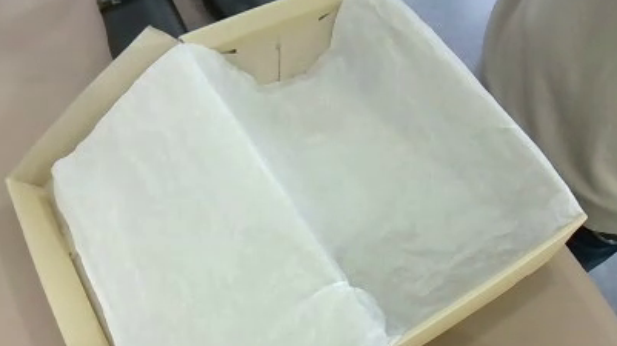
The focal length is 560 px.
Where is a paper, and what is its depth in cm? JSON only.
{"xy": [266, 231], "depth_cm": 40.9}
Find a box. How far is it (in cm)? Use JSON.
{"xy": [274, 42], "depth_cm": 54.7}
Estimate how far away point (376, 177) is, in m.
0.559
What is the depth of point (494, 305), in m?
0.497
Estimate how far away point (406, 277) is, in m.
0.510
